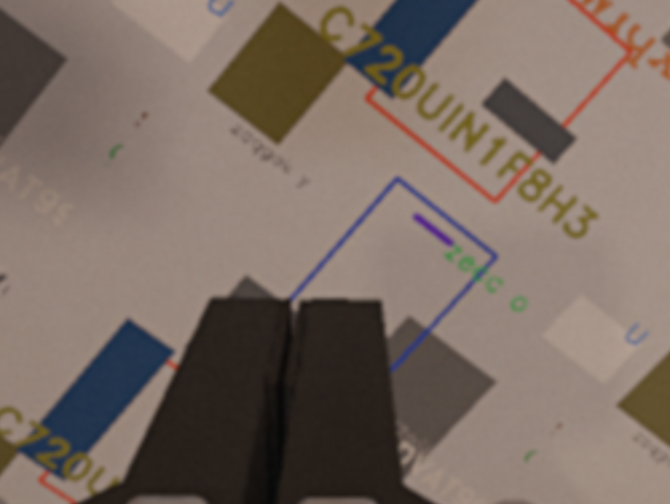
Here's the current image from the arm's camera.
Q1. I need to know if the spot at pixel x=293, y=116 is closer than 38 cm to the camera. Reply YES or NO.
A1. YES

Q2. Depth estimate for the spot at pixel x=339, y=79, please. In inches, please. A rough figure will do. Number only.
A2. 7

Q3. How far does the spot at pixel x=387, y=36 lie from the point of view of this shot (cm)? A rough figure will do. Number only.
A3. 17

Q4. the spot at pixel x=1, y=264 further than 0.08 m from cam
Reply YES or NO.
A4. YES

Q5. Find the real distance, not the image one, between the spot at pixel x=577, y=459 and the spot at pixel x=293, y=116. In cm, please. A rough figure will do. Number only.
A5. 7

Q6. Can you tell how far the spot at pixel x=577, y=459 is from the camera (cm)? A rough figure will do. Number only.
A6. 20

